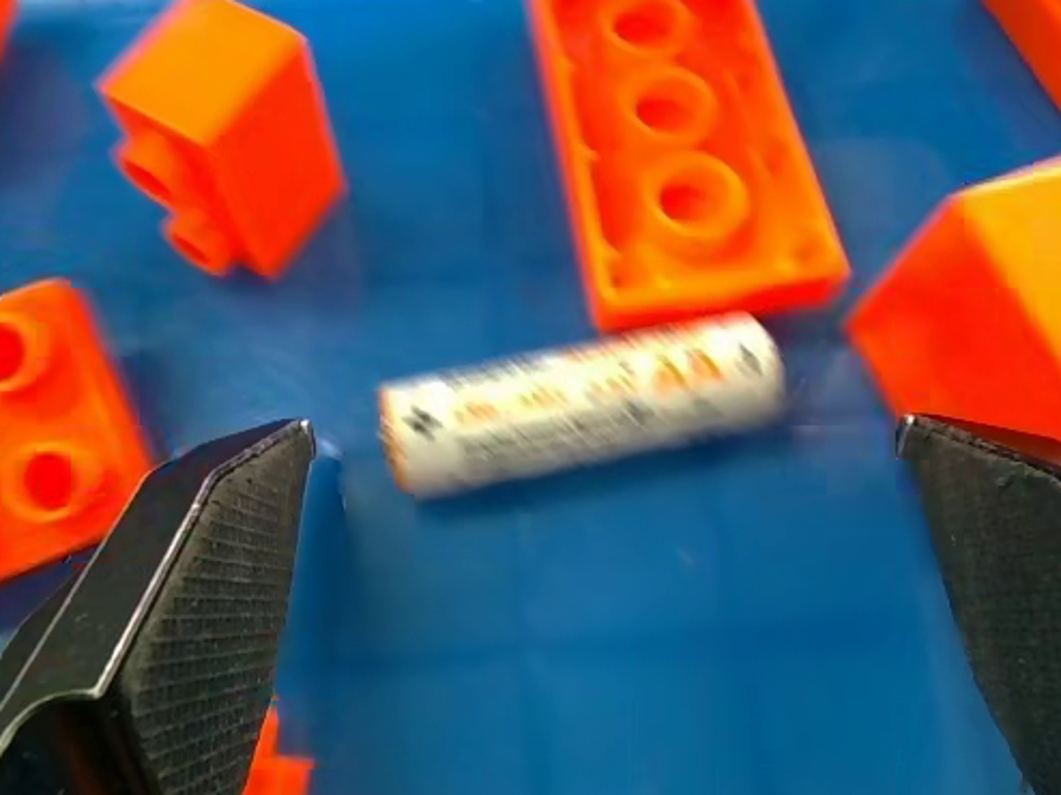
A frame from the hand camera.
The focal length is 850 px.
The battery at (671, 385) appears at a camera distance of 4.1 inches.
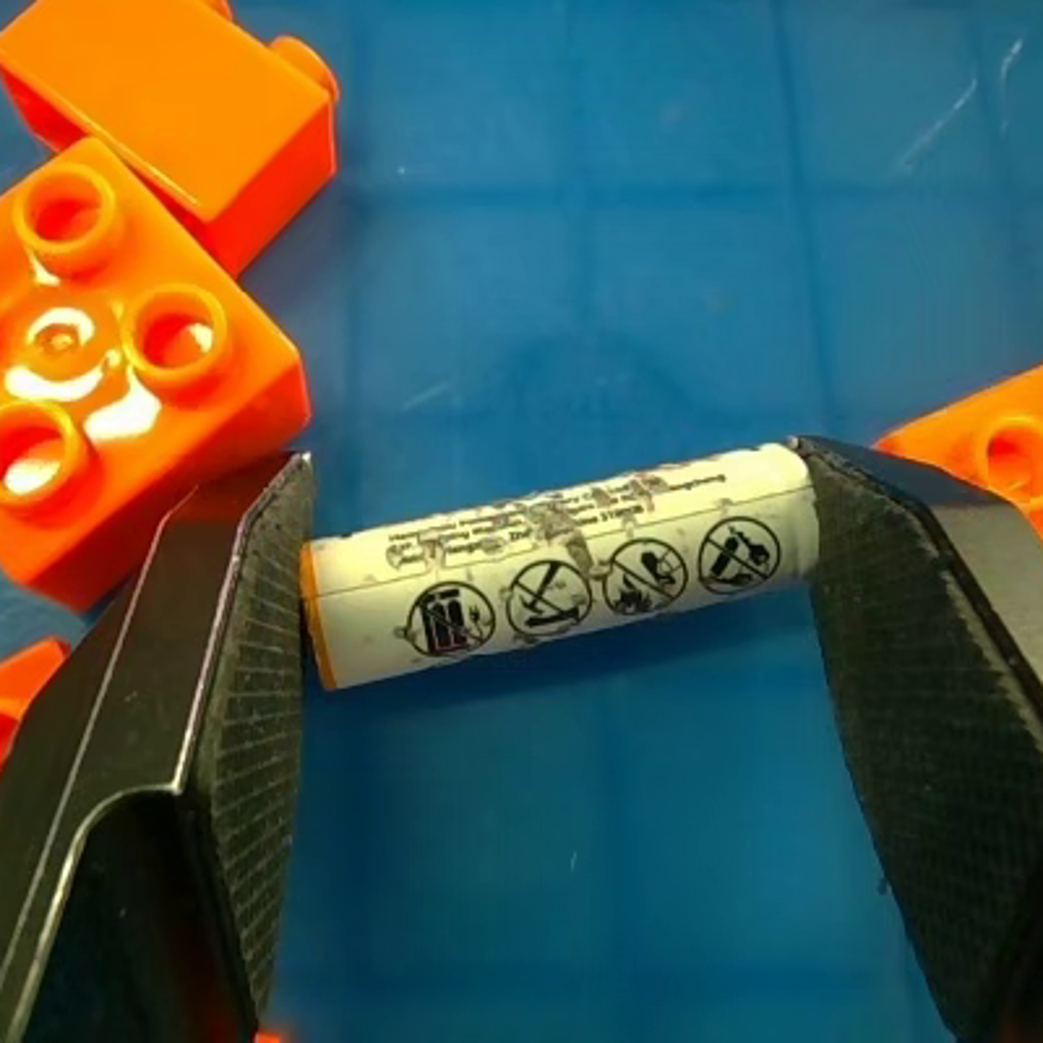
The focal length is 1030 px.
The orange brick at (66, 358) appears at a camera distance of 3.7 inches.
